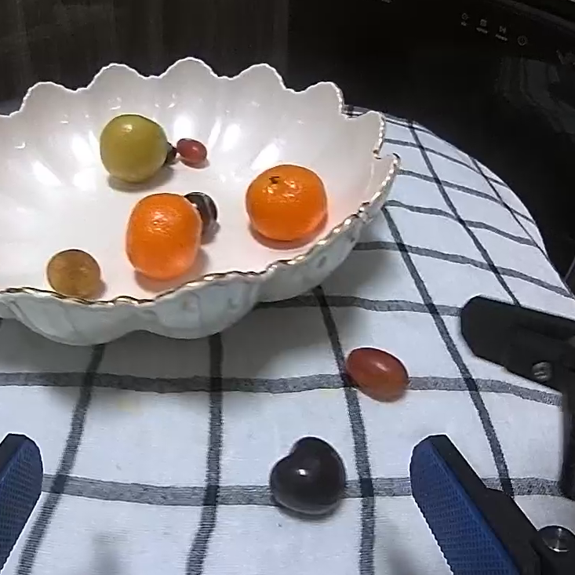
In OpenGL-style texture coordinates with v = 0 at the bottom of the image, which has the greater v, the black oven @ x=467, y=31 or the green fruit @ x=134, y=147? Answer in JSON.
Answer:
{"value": "the black oven"}
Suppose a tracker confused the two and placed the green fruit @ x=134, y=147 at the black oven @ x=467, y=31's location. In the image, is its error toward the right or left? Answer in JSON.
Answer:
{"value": "right"}
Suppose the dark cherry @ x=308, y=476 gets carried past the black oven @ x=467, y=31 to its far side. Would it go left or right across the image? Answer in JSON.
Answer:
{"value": "right"}
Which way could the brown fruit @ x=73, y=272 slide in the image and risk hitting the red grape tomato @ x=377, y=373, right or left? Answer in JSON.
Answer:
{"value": "right"}
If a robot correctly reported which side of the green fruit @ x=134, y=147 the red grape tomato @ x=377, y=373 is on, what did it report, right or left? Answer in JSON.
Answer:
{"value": "right"}
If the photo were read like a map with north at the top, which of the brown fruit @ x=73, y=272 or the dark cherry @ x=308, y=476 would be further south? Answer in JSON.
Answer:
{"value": "the dark cherry"}
